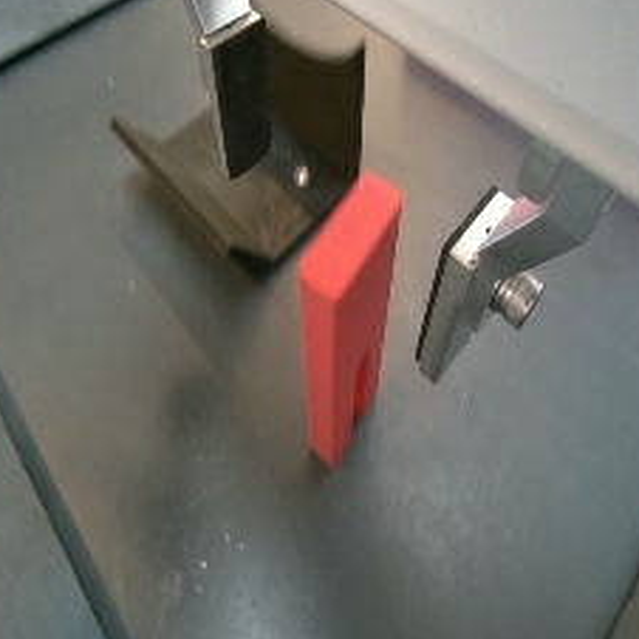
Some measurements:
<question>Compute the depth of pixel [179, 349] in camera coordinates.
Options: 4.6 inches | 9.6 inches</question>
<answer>9.6 inches</answer>
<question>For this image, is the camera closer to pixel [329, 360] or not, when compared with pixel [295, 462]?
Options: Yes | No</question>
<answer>Yes</answer>
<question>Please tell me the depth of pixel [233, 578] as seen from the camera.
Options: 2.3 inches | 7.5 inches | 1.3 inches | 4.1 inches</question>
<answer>7.5 inches</answer>
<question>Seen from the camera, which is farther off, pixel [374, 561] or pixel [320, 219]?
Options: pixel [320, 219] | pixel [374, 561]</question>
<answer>pixel [320, 219]</answer>
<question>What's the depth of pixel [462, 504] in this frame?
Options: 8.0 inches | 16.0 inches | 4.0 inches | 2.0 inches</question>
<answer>8.0 inches</answer>
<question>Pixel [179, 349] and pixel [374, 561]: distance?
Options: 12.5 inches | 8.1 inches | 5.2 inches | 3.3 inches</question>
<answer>5.2 inches</answer>
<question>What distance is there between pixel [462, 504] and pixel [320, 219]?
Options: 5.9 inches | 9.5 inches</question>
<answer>5.9 inches</answer>
